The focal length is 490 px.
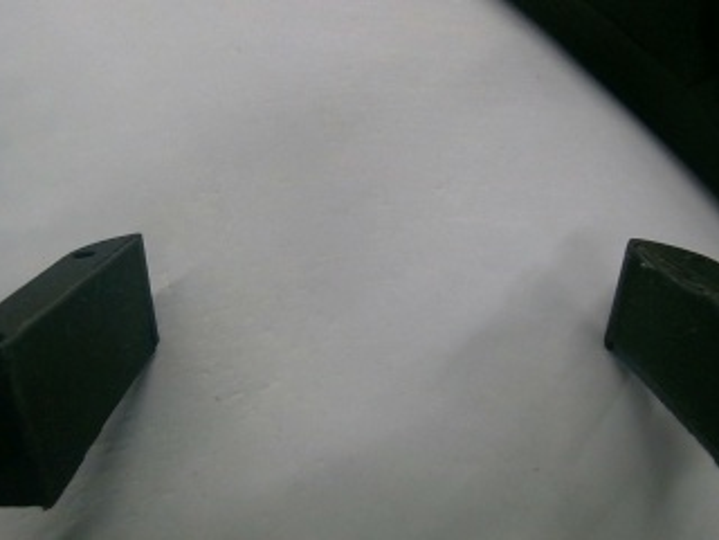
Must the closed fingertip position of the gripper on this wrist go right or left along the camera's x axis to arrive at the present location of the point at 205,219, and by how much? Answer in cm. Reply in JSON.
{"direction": "left", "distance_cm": 3.7}

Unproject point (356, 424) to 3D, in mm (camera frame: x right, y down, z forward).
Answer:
(-1, 29, 91)

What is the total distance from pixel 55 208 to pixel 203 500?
7.2 centimetres

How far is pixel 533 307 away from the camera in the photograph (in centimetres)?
10.3

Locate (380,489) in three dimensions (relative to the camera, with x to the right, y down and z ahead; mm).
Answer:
(4, 39, 87)

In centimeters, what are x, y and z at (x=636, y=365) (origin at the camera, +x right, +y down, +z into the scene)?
(4.7, 1.6, 8.3)

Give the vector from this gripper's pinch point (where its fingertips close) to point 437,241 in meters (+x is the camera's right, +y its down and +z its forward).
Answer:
(0.014, -0.002, 0.001)

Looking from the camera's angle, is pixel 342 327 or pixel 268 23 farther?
pixel 268 23

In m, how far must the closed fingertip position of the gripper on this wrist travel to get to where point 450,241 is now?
0.02

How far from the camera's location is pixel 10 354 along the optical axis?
0.183ft

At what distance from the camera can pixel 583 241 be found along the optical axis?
0.11m

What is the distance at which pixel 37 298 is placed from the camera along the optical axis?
6.5 centimetres

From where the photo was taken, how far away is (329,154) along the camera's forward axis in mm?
117

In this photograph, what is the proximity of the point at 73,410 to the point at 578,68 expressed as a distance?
0.14 metres

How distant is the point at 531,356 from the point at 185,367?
0.225 feet

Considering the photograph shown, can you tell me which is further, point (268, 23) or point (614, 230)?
point (268, 23)

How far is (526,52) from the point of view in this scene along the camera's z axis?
13.4 cm

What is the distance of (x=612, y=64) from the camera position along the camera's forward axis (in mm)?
132

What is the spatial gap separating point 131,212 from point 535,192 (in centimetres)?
9.3

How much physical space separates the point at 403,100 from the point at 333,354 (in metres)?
0.07

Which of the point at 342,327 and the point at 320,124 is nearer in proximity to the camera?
the point at 342,327

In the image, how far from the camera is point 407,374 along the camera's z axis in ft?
0.31

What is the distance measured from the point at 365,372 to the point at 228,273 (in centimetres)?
3.6

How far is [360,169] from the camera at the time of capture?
115 mm

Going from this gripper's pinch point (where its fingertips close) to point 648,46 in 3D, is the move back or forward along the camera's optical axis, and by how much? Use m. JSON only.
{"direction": "forward", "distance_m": 0.023}
